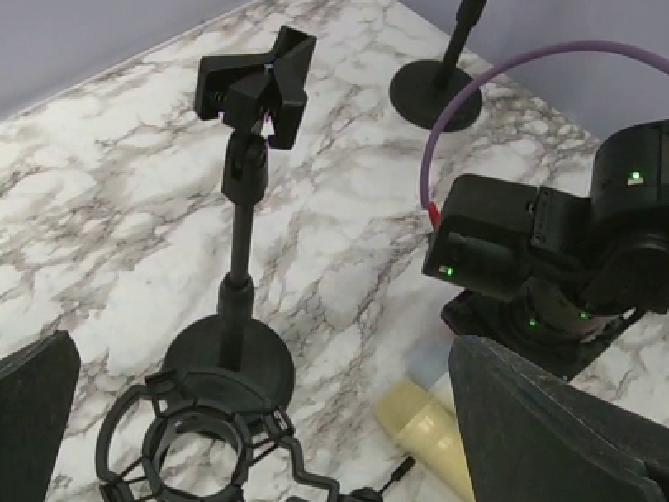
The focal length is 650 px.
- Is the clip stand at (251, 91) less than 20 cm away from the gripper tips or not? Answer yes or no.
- yes
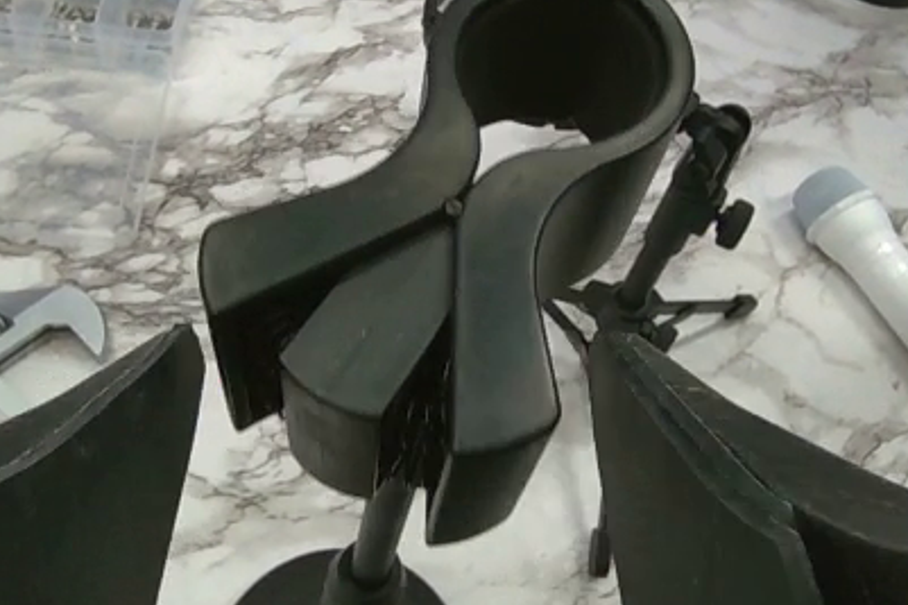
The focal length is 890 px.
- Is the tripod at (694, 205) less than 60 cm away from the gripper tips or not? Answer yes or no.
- yes
